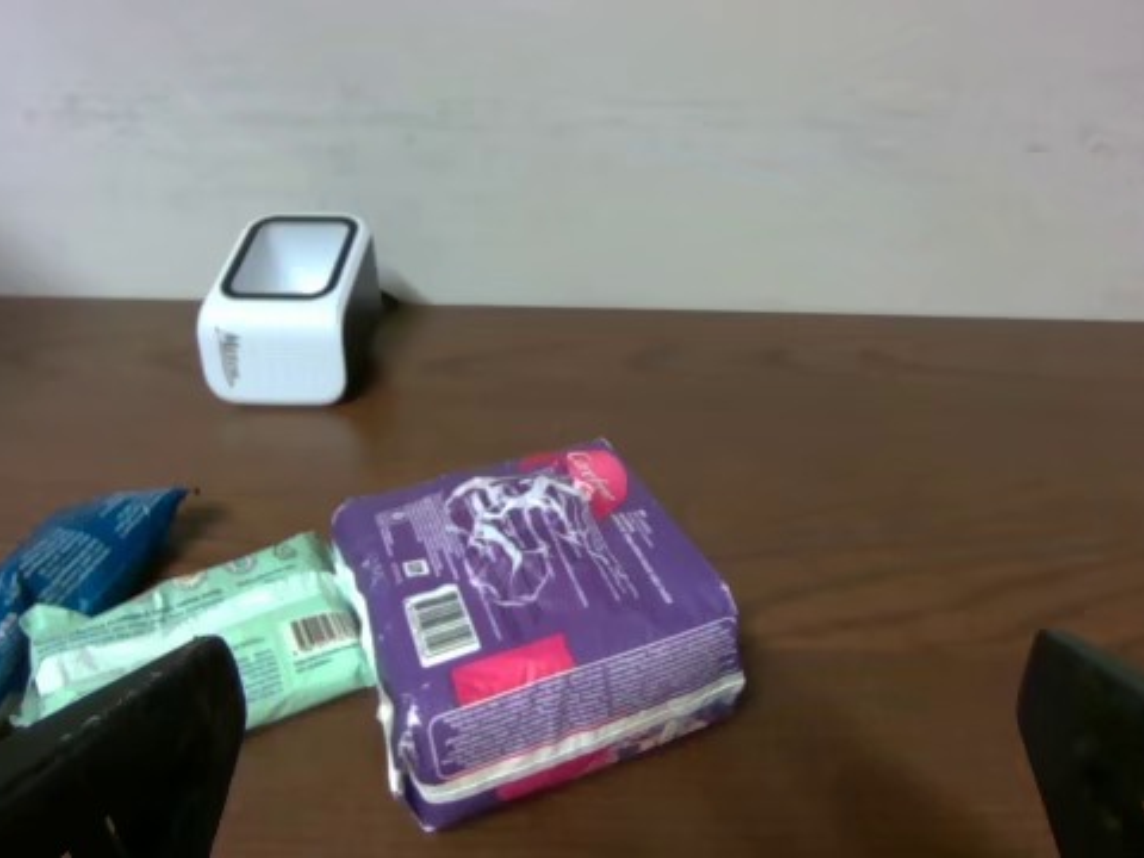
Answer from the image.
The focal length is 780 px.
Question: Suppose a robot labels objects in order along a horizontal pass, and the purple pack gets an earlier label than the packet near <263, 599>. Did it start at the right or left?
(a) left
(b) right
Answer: (b) right

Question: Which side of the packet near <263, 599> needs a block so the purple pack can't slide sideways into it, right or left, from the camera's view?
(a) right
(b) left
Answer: (a) right

